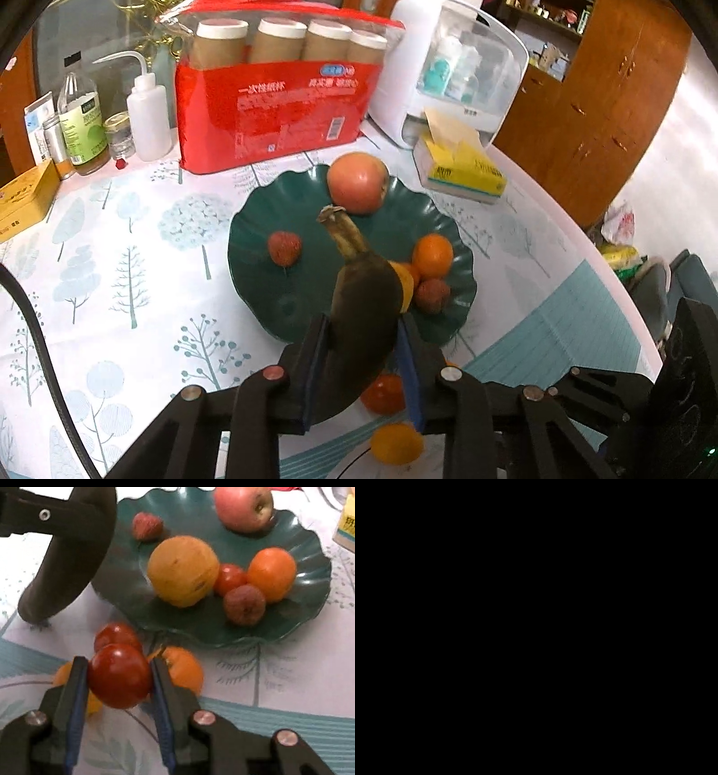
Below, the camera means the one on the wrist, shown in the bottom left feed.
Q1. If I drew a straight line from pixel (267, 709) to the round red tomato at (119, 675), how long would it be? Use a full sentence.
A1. Between pixel (267, 709) and the round red tomato at (119, 675), the distance is 11.9 centimeters.

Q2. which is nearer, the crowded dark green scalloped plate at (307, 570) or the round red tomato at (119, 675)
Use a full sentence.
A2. Looking at the crowded dark green scalloped plate at (307, 570) and the round red tomato at (119, 675), the camera sits closer to the round red tomato.

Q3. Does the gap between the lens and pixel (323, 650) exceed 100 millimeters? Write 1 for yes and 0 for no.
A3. 1

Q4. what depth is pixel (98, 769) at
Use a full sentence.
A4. From the viewpoint of this photo, pixel (98, 769) is 15.2 centimeters away.

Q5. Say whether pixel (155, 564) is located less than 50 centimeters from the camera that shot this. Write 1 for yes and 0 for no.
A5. 1

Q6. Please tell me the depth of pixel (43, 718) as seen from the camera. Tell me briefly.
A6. Pixel (43, 718) is at a depth of 7.7 centimeters.

